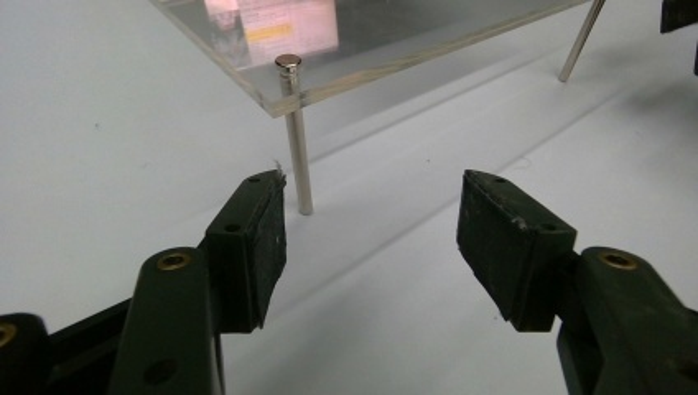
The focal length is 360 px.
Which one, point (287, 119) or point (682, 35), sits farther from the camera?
point (682, 35)

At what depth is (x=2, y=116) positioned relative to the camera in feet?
0.537

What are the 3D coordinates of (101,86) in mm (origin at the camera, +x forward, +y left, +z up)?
(183, 128, 58)

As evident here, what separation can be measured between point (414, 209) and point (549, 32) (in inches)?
9.06

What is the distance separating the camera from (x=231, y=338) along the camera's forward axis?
12.5cm

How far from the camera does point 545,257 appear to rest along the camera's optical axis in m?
0.074

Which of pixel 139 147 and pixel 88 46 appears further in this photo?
pixel 88 46

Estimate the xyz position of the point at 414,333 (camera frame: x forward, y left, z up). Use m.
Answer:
(0.135, -0.025, -0.051)

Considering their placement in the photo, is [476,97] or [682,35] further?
[682,35]

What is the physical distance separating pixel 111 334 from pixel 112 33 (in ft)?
0.689

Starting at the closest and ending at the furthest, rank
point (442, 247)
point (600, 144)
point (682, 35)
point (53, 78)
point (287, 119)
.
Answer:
point (287, 119) < point (442, 247) < point (53, 78) < point (600, 144) < point (682, 35)

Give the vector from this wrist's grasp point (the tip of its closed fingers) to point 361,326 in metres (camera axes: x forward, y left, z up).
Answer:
(0.026, 0.000, -0.053)

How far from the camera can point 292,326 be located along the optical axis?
0.130 m

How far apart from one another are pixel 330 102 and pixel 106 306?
0.463 ft

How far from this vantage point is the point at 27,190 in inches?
5.70

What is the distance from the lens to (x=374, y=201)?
0.550ft

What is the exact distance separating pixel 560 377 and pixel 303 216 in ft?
0.391

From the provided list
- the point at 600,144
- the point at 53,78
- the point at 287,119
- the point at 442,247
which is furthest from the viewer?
the point at 600,144

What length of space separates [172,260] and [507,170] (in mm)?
174

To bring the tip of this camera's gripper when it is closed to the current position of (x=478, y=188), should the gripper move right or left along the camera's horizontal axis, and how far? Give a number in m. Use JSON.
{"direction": "right", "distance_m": 0.029}

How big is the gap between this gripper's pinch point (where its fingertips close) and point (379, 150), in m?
0.082

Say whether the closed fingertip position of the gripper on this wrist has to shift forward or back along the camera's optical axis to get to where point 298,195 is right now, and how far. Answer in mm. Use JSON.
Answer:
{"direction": "forward", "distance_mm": 42}

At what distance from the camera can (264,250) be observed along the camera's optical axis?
81 millimetres

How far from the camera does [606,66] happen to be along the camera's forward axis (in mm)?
273

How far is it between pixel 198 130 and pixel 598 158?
0.737 feet

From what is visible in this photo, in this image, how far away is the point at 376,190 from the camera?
171mm

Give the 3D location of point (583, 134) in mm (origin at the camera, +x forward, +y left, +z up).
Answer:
(221, -146, 40)
